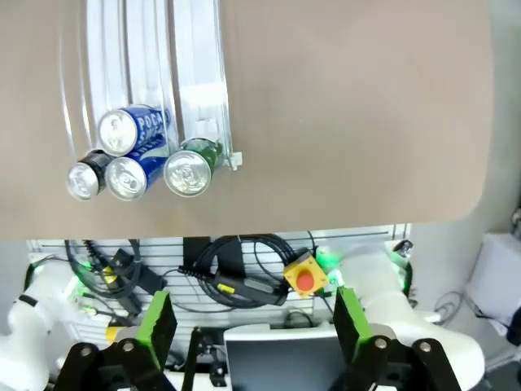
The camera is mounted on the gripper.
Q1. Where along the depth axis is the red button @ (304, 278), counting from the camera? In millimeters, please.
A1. Around 590 millimeters.

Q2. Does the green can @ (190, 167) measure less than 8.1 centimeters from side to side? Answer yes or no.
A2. yes

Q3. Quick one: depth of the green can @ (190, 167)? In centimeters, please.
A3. I'd say 30.6 centimeters.

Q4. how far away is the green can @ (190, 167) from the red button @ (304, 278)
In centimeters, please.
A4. ~38.0 centimeters

